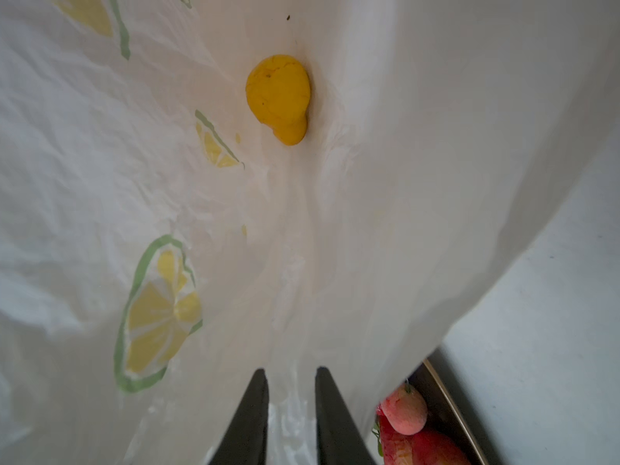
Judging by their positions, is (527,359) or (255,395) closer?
(255,395)

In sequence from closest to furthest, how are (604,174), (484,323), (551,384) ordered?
(604,174), (551,384), (484,323)

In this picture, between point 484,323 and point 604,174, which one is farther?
point 484,323

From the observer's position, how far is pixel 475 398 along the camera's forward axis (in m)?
0.207

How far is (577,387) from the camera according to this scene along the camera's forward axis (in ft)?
0.457

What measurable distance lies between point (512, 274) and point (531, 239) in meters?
0.020

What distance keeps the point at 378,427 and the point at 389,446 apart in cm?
2.3

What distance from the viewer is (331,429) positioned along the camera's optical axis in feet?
0.214

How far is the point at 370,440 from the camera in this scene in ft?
0.990

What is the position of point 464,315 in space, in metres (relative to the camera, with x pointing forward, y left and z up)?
(0.185, -0.104, -0.053)

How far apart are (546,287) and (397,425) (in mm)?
177

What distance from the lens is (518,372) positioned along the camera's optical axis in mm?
166

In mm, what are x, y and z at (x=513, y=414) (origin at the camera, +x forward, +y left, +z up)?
(181, -132, -111)

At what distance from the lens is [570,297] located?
0.128 metres

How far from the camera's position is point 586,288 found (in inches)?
4.79

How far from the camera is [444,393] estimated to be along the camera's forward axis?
0.204 metres

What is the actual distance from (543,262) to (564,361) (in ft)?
0.167

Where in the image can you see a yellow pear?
[279,96]
